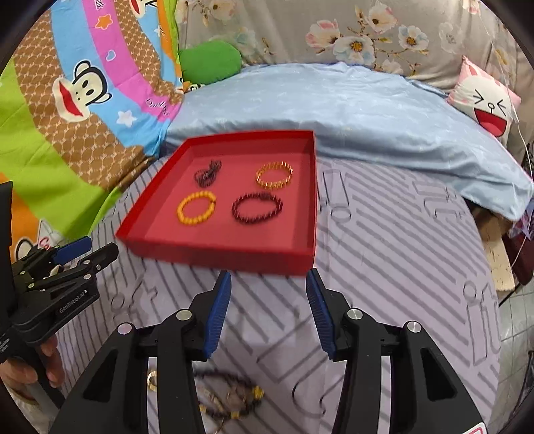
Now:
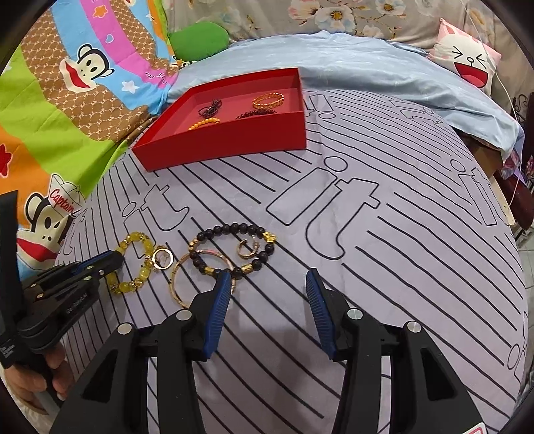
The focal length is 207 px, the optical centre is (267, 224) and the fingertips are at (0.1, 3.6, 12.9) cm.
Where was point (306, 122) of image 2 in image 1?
[315, 225]
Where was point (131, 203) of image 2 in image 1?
[119, 296]
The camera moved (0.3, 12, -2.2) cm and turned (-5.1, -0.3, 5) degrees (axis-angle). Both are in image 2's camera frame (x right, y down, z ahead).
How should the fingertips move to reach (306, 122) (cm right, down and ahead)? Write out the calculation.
In image 1: (315, 225)
Lens distortion: too large to triangulate
Depth by eye ≈ 26.6 cm
Right of the camera ≈ 5.5 cm
Down from the camera ≈ -14.6 cm
Offset = (right, down, depth) - fingertips = (5.5, -14.6, 26.6) - (0.1, 3.6, 12.9) = (5.4, -18.2, 13.7) cm
Is that point where the fingertips would close? no
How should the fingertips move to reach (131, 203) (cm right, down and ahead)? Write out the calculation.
In image 1: (119, 296)
Lens distortion: too large to triangulate
Depth by eye ≈ 23.9 cm
Right of the camera ≈ -18.7 cm
Down from the camera ≈ -2.9 cm
Offset = (right, down, depth) - fingertips = (-18.7, -2.9, 23.9) - (0.1, 3.6, 12.9) = (-18.8, -6.5, 11.0) cm
Is that point where the fingertips would close? no
